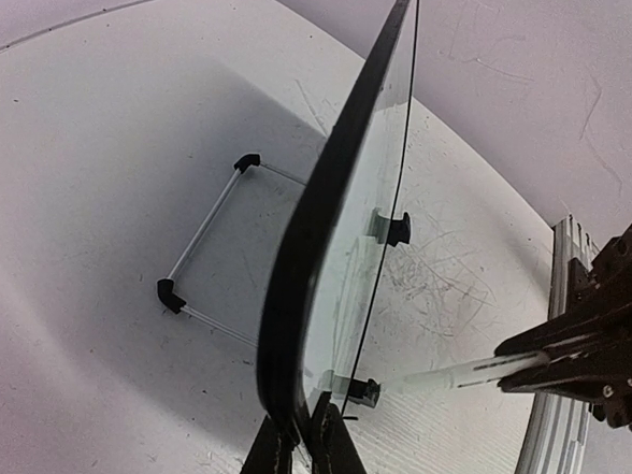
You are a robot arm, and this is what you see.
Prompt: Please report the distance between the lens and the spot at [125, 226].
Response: around 0.250 meters

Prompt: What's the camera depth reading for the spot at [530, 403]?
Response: around 0.327 meters

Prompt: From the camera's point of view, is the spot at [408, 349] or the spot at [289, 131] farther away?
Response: the spot at [289, 131]

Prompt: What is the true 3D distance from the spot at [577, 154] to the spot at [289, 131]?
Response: around 0.461 meters

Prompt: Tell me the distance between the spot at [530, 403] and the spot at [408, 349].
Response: around 0.179 meters

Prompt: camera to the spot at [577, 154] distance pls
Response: around 0.477 meters

